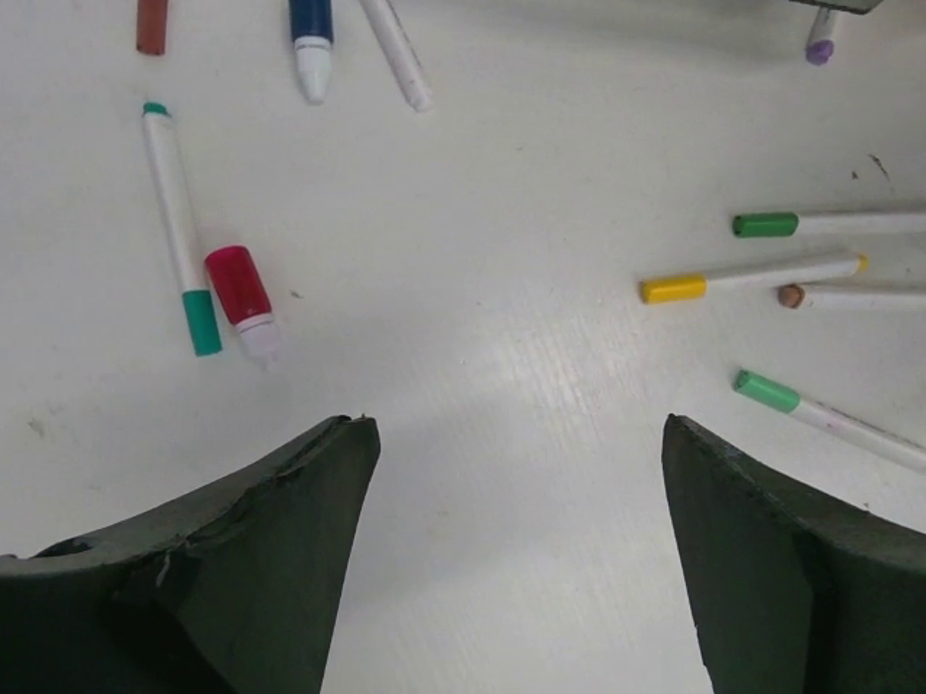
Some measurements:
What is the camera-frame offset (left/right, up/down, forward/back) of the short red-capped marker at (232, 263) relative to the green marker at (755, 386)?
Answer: 25.5 centimeters left, then 5.9 centimeters up, then 3.7 centimeters back
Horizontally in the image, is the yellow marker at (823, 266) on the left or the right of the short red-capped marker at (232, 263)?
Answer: right
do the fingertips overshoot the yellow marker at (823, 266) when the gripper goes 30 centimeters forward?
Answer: yes
